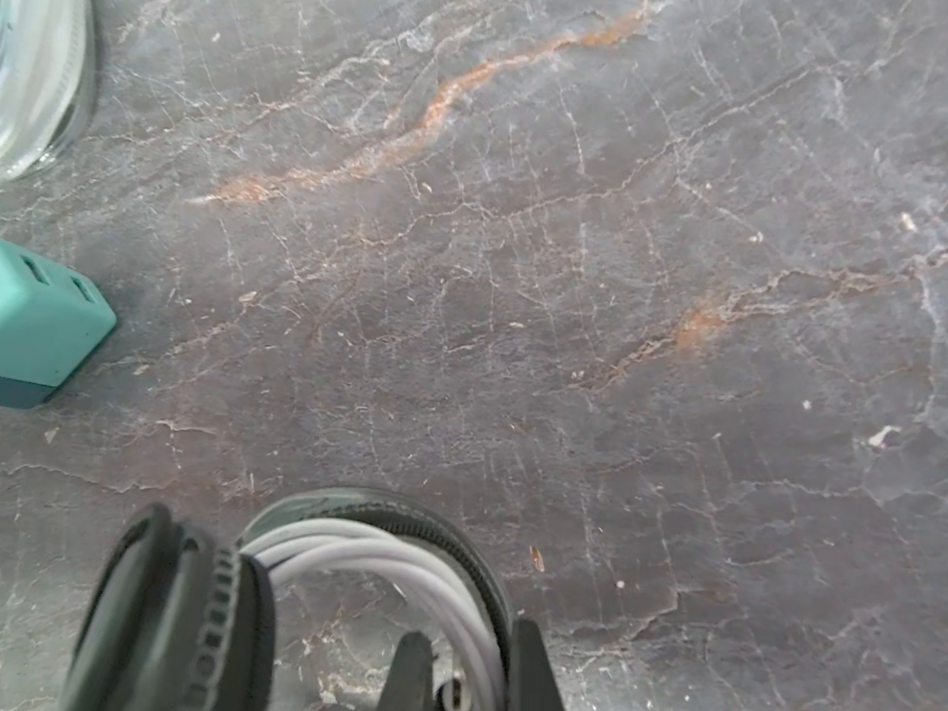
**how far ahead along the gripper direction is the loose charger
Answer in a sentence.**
The axial distance from the jaws to the loose charger is 8.4 centimeters.

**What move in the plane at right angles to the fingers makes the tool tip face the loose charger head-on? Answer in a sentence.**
Centering the claw on the loose charger means moving it 14.2 centimeters left and 3.2 centimeters up.

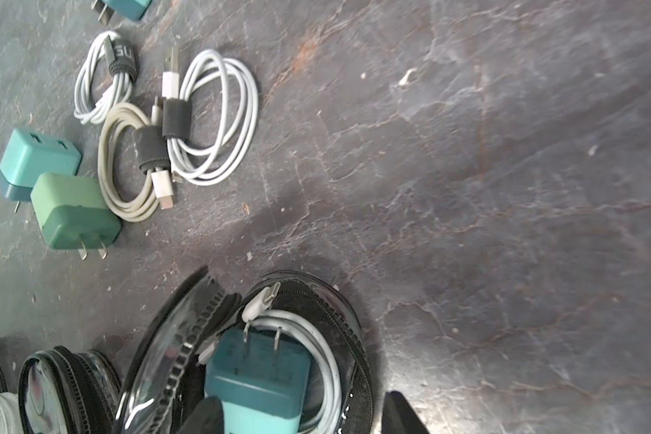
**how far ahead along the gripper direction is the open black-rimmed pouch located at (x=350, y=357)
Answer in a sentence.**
The axial distance from the jaws to the open black-rimmed pouch located at (x=350, y=357) is 4.8 centimeters.

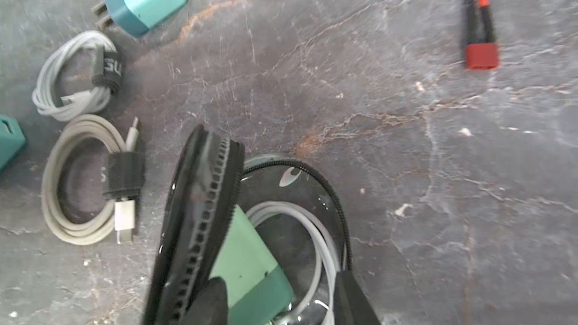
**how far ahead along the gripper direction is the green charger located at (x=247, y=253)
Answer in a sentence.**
The axial distance from the jaws to the green charger located at (x=247, y=253) is 3.5 centimeters.

